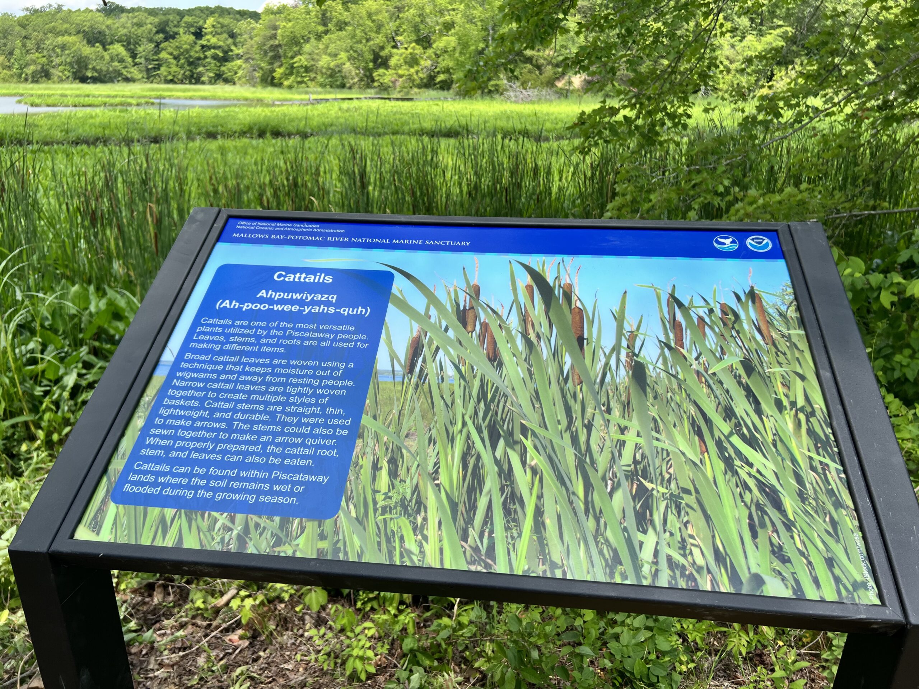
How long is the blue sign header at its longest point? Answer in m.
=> 0.89 m
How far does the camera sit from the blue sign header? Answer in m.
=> 1.38 m
